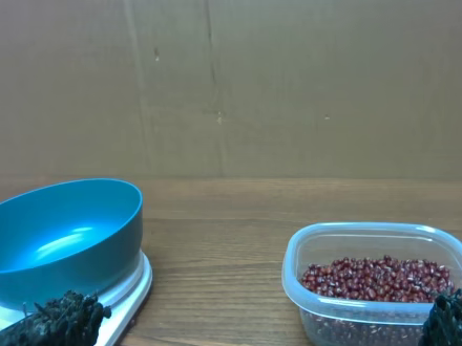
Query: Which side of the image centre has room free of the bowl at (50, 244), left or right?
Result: Right.
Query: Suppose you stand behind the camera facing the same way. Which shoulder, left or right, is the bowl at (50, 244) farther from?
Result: Right.
